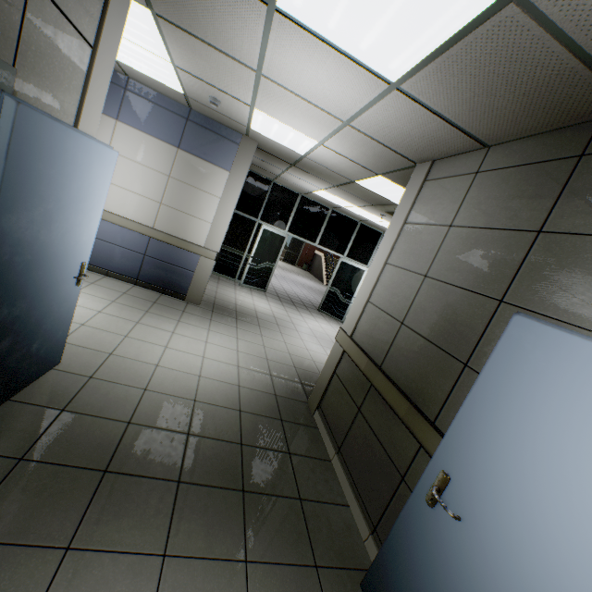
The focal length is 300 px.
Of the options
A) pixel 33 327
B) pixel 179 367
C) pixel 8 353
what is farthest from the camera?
pixel 179 367

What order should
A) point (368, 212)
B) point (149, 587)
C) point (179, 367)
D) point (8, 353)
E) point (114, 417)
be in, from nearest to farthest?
1. point (149, 587)
2. point (8, 353)
3. point (114, 417)
4. point (179, 367)
5. point (368, 212)

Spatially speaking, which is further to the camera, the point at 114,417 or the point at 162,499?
the point at 114,417

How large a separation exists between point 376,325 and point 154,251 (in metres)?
4.37

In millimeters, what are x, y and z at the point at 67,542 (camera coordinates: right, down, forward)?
(-1238, 1333, 1601)

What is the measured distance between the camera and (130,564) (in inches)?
63.8

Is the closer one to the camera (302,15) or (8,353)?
(302,15)

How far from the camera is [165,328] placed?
14.5ft

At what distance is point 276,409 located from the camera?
3582 millimetres

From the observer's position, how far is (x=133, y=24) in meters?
2.97

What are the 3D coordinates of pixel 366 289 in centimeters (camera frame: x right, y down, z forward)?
(85, -8, 357)

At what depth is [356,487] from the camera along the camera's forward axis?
264cm

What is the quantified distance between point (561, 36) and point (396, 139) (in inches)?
67.8

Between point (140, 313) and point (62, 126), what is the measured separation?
3258 millimetres

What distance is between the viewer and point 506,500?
4.58ft

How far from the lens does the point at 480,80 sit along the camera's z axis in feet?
6.03

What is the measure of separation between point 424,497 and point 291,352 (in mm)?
3864

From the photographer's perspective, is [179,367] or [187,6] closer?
[187,6]

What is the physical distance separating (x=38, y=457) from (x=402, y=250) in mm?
3491

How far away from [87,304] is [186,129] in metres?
3.32

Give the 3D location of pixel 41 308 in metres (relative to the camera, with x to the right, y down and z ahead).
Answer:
(-1.90, 0.09, 2.21)

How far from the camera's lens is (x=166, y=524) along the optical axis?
6.17 ft

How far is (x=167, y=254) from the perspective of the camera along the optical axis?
560cm
